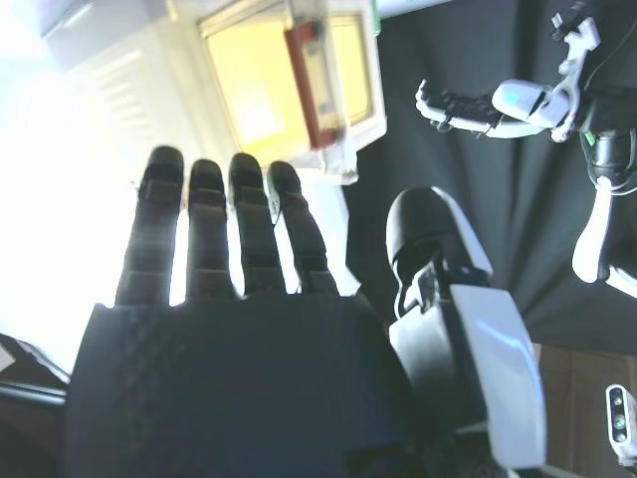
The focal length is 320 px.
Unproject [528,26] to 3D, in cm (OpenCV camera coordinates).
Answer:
(41.8, -46.4, 60.2)

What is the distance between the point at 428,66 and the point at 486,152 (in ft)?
0.811

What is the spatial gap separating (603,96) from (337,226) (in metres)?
0.608

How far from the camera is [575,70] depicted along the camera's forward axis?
36.4 cm

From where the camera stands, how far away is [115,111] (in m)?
0.229

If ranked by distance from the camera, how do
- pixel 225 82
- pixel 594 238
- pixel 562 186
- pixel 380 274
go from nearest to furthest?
pixel 225 82 → pixel 594 238 → pixel 562 186 → pixel 380 274

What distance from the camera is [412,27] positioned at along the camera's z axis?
0.688 m

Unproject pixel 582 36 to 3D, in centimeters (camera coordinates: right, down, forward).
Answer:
(30.6, -25.7, 34.3)

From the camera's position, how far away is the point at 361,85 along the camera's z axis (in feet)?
1.049

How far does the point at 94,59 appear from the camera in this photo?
0.209 m

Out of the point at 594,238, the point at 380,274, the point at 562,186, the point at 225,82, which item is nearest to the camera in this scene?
the point at 225,82

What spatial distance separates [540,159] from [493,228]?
0.669 ft

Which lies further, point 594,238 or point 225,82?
point 594,238

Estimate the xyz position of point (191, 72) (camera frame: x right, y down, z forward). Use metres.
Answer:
(-0.077, -0.110, 0.185)

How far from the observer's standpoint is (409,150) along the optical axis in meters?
0.823

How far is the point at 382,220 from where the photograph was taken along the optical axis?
951mm

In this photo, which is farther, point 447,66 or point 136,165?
point 447,66

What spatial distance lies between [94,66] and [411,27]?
2.328ft

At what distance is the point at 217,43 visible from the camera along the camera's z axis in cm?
18.9

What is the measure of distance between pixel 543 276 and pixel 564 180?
273 mm

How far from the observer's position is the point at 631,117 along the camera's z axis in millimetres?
385

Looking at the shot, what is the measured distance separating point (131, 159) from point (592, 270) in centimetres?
69.5
